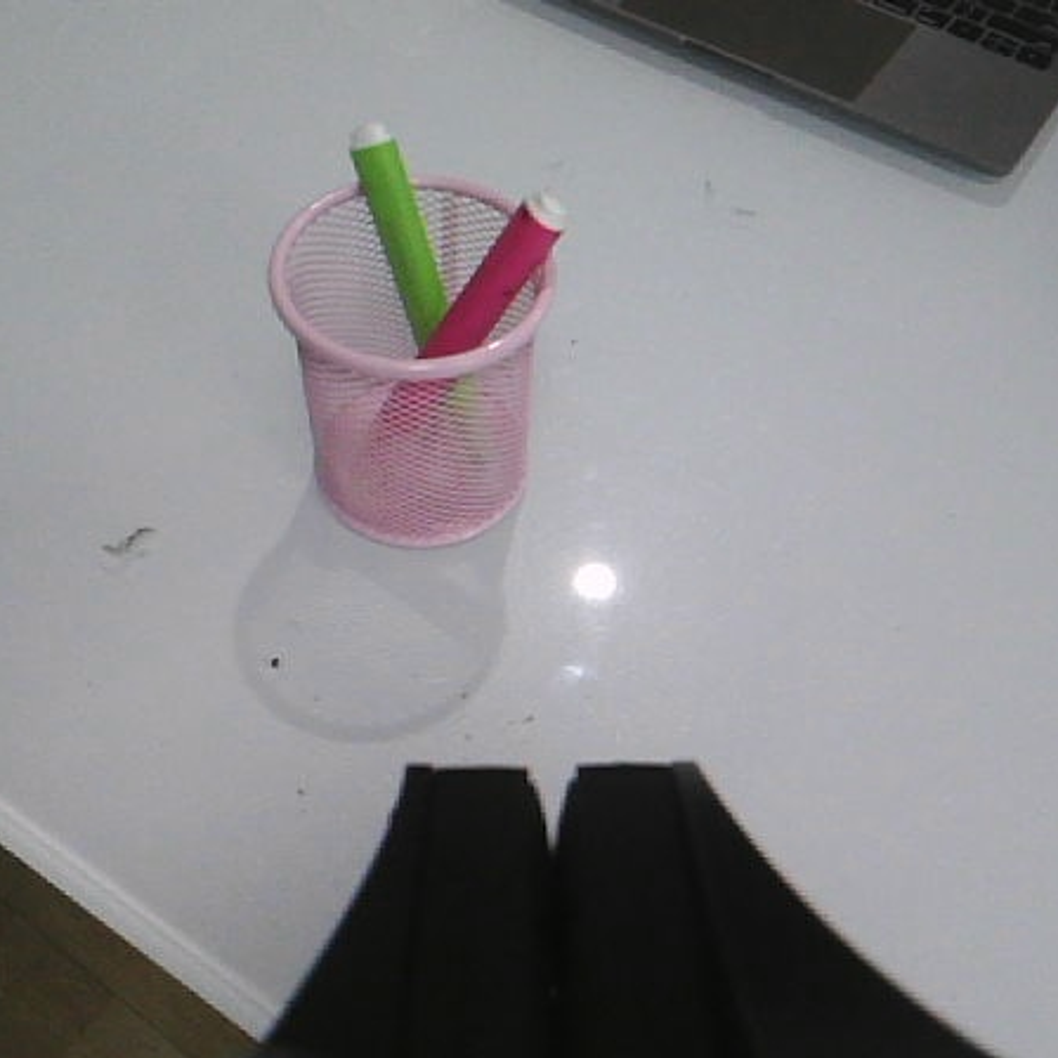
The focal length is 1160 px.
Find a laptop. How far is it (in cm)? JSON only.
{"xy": [962, 76], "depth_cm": 58.9}
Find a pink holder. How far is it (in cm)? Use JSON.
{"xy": [423, 471], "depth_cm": 38.7}
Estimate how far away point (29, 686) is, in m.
0.39
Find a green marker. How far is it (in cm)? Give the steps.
Pixel: (376, 152)
Edges: (365, 125), (434, 323)
Apparent size = √((434 - 365)² + (323 - 125)²) = 210 px
True size ≈ 6.5 cm
Depth = focal length × true size / apparent size = 1160 × 6.5 / 210 = 35.9 cm
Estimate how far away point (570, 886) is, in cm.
10.1
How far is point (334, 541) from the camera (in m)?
0.42
